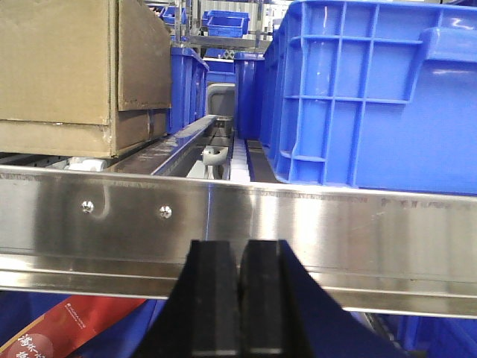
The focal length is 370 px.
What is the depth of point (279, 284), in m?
0.093
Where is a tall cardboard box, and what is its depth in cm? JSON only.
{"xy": [85, 63], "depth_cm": 38.5}
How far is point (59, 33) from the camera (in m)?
0.380
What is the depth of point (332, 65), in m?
0.309
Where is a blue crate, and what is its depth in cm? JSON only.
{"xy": [189, 68], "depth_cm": 71.9}
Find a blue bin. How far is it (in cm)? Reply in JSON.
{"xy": [249, 63], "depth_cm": 72.1}
